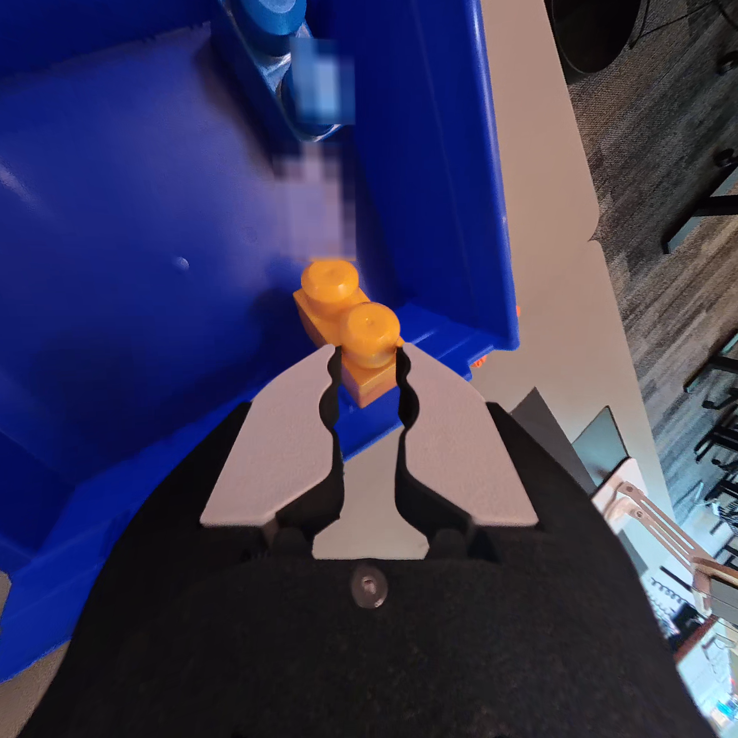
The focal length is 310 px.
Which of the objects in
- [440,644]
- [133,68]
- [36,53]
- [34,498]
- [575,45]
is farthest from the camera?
[575,45]

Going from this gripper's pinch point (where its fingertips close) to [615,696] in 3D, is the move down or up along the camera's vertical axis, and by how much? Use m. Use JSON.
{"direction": "down", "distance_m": 0.050}

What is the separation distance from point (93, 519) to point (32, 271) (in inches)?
5.40

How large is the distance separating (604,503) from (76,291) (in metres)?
0.809

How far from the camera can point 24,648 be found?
5.17 inches

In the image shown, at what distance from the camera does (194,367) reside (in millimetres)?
207

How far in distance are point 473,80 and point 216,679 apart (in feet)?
0.597

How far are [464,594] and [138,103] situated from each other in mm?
235

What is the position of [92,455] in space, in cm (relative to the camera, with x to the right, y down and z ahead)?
(-17.9, 5.6, 20.1)

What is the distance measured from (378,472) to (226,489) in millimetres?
264

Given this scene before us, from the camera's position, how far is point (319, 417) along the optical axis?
3.48 inches

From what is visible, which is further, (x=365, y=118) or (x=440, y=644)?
(x=365, y=118)

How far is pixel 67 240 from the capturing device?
6.30 inches

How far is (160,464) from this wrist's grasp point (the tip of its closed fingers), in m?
0.159

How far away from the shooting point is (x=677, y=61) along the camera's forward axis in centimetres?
116.1

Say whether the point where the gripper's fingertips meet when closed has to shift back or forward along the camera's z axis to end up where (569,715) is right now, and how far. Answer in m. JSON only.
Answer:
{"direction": "back", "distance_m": 0.106}

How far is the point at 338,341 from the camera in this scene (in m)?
0.145

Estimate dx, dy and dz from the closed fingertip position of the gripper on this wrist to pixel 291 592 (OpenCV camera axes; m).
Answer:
(-0.012, 0.044, -0.095)

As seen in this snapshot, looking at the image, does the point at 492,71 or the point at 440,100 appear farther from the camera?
the point at 492,71

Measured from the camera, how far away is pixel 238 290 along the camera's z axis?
20.1 centimetres

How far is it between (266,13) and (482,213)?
4.56 inches

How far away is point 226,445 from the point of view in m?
0.079

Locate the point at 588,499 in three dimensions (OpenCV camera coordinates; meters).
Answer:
(0.048, 0.028, 0.067)

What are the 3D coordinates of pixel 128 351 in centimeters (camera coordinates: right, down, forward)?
(-14.6, -1.1, 18.8)

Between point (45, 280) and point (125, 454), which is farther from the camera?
point (125, 454)

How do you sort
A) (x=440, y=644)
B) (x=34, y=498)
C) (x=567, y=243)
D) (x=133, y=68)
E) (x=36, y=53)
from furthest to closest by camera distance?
1. (x=567, y=243)
2. (x=34, y=498)
3. (x=133, y=68)
4. (x=36, y=53)
5. (x=440, y=644)

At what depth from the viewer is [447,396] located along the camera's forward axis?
0.316ft
